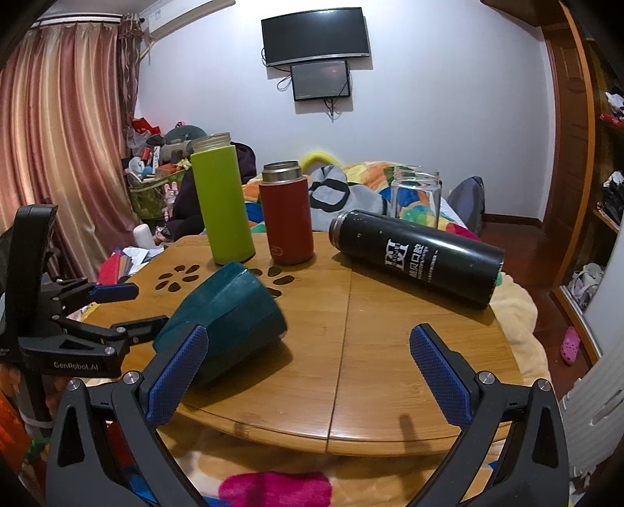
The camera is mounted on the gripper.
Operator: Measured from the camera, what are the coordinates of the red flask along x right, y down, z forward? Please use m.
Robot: (-0.025, -0.069, 0.275)
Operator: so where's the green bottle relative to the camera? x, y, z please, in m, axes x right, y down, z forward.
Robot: (-0.113, -0.120, 0.269)
